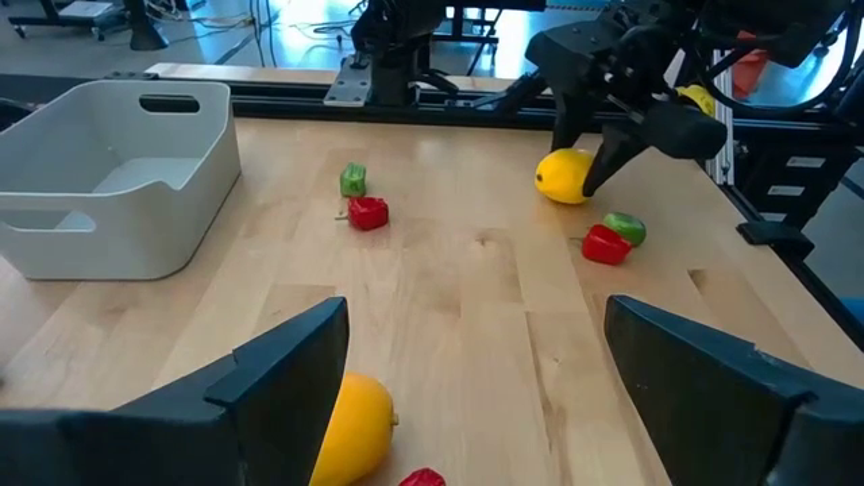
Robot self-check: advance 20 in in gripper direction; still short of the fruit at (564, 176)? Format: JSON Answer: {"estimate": false}
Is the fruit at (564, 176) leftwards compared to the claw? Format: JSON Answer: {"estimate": false}
